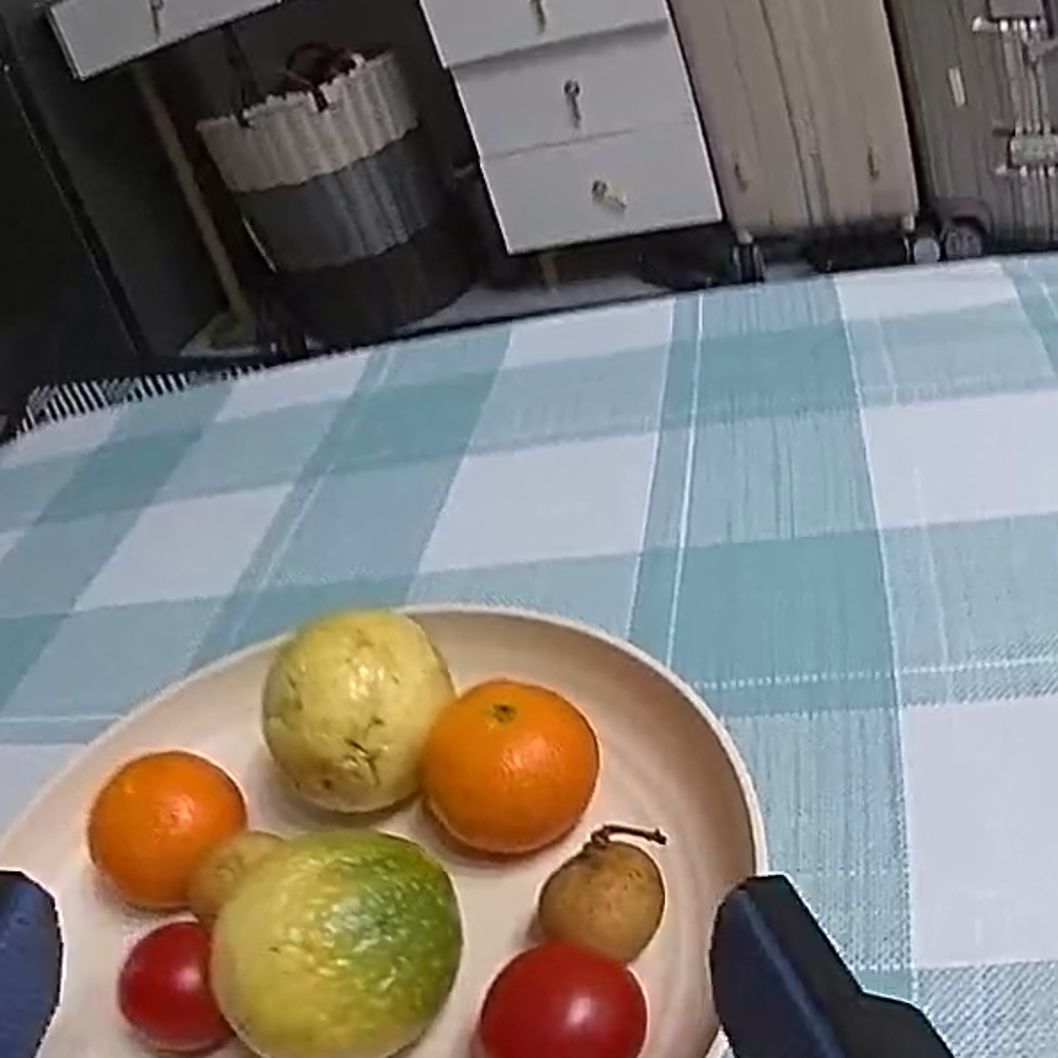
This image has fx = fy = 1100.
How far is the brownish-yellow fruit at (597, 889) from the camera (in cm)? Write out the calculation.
Real size ~ 2.5 cm
Edges: (550, 874), (661, 911)
Size in pixels = sqrt((661 - 550)**2 + (911 - 874)**2) = 117 px
Distance from the camera = focal length * real size / size in pixels = 1100 * 2.5 / 117 = 23.5 cm
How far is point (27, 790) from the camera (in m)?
0.361
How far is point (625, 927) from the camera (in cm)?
21.4
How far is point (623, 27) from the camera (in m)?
1.437
